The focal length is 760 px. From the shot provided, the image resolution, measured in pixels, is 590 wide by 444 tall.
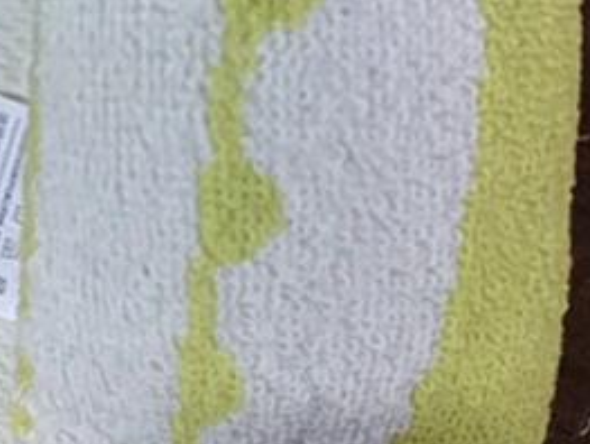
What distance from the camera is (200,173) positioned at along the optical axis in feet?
0.261

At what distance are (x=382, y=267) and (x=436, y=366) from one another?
1.4 cm

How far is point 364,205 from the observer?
8.1 centimetres

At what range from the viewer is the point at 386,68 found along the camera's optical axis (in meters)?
0.078

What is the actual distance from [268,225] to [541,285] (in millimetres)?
34

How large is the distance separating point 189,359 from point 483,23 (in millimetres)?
49

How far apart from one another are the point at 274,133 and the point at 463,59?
22 mm

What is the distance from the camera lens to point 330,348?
8.4 cm

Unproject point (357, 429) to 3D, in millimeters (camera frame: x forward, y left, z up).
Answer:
(87, -7, -24)

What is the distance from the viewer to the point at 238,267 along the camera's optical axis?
8.2 cm

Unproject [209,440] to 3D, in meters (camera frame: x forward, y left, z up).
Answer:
(0.086, 0.009, -0.026)

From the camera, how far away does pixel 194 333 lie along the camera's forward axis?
3.29 inches

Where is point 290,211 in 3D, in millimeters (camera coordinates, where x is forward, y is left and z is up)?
(81, 0, 1)

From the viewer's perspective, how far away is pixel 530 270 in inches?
3.42

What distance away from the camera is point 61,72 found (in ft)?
0.263

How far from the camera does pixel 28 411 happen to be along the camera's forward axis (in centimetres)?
9.1
